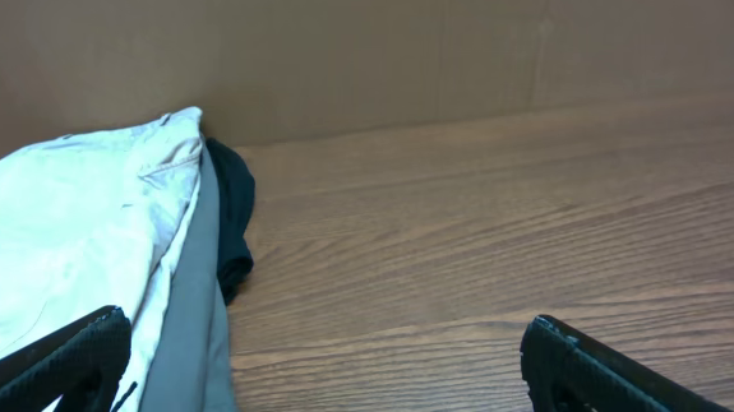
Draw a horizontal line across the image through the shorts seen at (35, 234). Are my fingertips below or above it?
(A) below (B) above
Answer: A
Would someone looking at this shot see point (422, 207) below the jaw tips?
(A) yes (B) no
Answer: B
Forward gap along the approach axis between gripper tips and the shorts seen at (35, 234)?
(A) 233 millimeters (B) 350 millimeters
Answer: A
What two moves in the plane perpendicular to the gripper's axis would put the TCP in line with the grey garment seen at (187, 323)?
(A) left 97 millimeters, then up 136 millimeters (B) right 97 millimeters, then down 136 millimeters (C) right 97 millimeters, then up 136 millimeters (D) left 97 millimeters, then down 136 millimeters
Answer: D
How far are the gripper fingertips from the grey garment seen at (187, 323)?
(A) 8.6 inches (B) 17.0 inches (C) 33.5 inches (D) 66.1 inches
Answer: A
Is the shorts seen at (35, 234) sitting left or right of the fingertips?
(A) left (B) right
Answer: A
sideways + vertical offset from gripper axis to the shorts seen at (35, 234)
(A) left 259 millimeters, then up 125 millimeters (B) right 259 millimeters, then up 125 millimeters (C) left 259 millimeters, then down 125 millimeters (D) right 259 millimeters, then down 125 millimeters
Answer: C
